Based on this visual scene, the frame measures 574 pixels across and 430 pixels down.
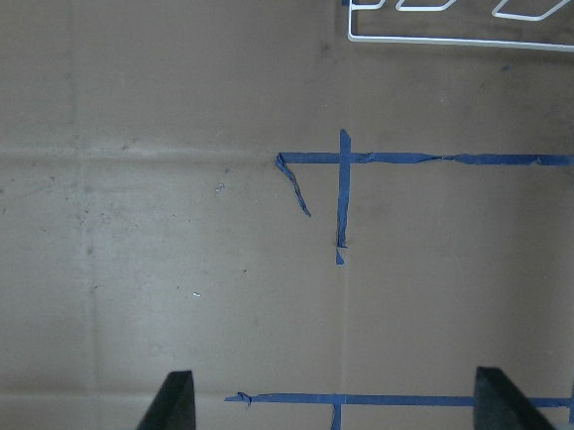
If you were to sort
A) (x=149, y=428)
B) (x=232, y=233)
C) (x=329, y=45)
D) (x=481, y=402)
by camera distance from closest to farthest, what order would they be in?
(x=149, y=428) < (x=481, y=402) < (x=329, y=45) < (x=232, y=233)

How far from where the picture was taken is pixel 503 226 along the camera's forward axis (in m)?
0.434

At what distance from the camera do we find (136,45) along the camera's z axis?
1.395 ft

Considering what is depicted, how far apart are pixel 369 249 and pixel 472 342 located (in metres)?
0.139

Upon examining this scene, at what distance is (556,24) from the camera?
0.407 metres

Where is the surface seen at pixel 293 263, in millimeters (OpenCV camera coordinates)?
(7, 47, 448)

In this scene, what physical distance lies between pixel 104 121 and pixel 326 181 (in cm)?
21.6

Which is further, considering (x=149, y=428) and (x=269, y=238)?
(x=269, y=238)

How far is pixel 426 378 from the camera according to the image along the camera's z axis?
18.03 inches

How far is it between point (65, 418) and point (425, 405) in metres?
0.369

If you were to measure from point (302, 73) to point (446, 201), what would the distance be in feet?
0.591

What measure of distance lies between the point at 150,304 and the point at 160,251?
55mm

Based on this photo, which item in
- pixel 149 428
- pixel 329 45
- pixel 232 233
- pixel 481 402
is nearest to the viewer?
pixel 149 428

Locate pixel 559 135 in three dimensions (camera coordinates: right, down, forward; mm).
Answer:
(253, -74, 421)

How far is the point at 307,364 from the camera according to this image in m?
0.461

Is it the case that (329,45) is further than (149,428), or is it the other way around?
(329,45)

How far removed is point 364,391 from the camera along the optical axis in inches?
18.20

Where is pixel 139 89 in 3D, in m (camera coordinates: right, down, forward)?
(-0.137, -0.116, 0.431)

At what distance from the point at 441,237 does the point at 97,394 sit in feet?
1.246

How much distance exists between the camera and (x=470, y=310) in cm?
44.7

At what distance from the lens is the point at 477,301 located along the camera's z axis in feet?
1.461

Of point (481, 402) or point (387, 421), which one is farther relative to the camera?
point (387, 421)

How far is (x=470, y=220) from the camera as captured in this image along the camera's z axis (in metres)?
0.435
